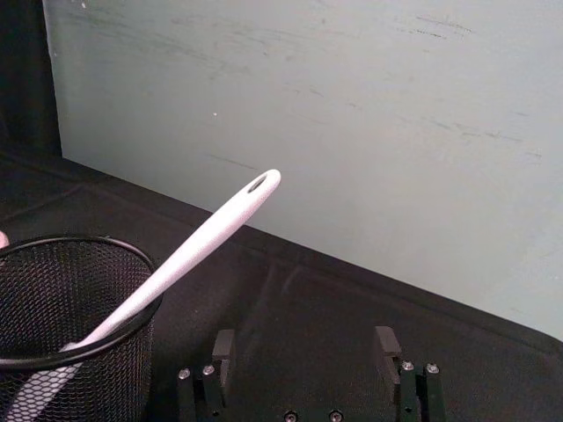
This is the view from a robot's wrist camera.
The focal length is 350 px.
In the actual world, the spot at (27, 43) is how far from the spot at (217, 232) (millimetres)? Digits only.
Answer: 853
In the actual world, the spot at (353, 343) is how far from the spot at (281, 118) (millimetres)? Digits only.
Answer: 487
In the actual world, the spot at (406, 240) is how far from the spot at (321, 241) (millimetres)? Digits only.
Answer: 180
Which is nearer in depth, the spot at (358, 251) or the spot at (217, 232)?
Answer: spot at (217, 232)
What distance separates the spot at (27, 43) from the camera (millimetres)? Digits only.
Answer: 727
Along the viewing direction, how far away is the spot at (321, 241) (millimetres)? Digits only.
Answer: 773
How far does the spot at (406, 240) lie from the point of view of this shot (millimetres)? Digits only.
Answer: 710
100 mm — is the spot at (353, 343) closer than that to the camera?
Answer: no
